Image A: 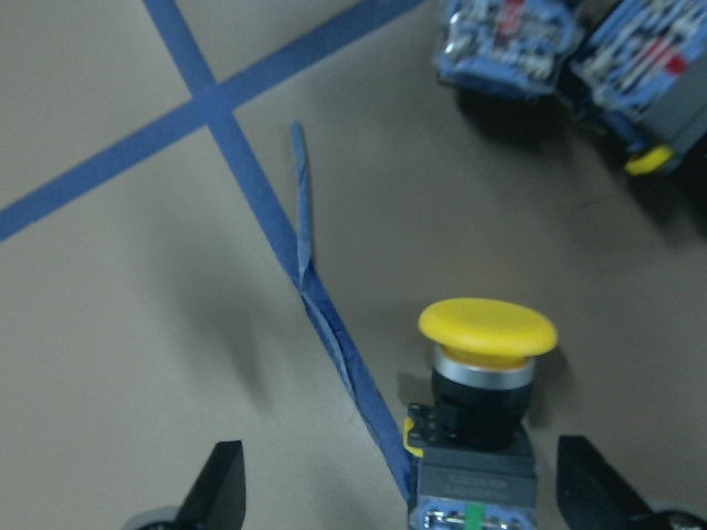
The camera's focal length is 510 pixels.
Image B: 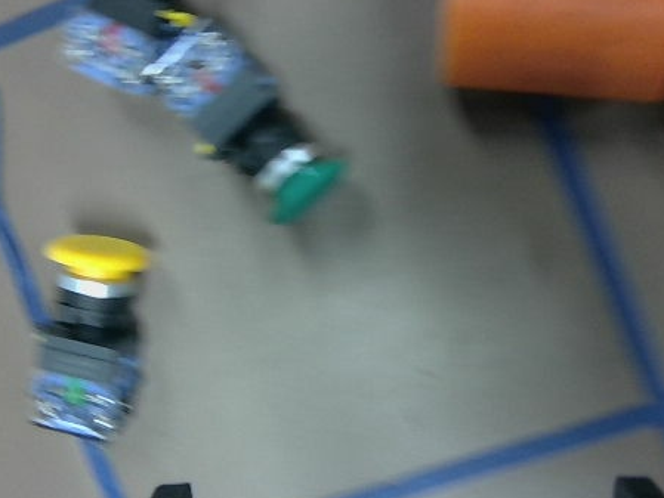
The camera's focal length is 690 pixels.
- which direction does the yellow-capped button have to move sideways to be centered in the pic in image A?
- left
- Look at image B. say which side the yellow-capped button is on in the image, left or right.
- left
